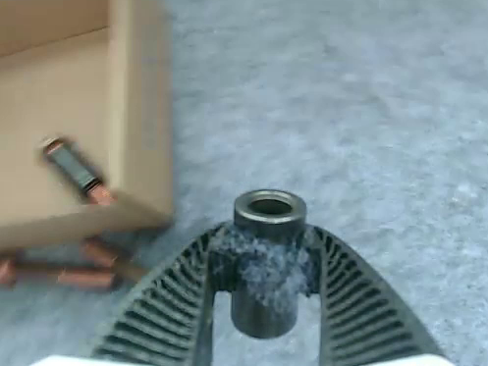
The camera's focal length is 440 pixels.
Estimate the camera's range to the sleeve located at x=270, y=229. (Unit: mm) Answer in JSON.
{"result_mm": 105}
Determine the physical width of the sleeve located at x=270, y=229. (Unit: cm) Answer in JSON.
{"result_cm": 1.9}
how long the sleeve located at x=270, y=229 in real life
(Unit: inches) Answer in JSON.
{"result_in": 1.5}
